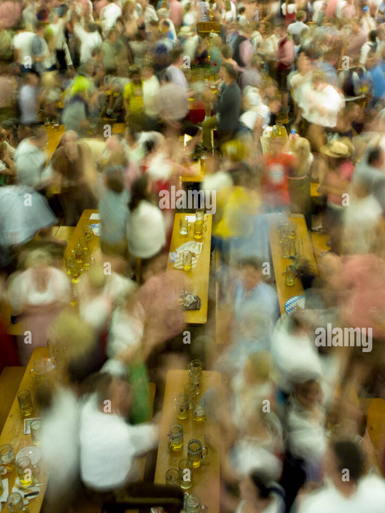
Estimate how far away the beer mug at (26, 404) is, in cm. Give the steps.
Opposite edges: (22, 390), (28, 417)
True size ≈ 14.2 cm
Apparent size = sqrt((28 - 22)^2 + (417 - 390)^2) = 28 px
Focal length ≈ 600 px
Depth = focal length * true size / apparent size = 600 * 14.2 / 28 = 304.3 cm
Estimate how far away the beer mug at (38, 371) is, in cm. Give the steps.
Opposite edges: (38, 359), (37, 385)
True size ≈ 14.1 cm
Apparent size = sqrt((38 - 37)^2 + (385 - 359)^2) = 26 px
Depth = focal length * true size / apparent size = 600 * 14.1 / 26 = 325.4 cm
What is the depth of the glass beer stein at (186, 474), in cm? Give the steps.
Opposite edges: (184, 458), (186, 490)
True size ≈ 14.4 cm
Apparent size = sqrt((186 - 184)^2 + (490 - 458)^2) = 32 px
Depth = focal length * true size / apparent size = 600 * 14.4 / 32 = 270.0 cm
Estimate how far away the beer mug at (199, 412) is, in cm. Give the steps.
Opposite edges: (200, 398), (202, 422)
True size ≈ 12.0 cm
Apparent size = sqrt((202 - 200)^2 + (422 - 398)^2) = 24 px
Depth = focal length * true size / apparent size = 600 * 12.0 / 24 = 300.0 cm
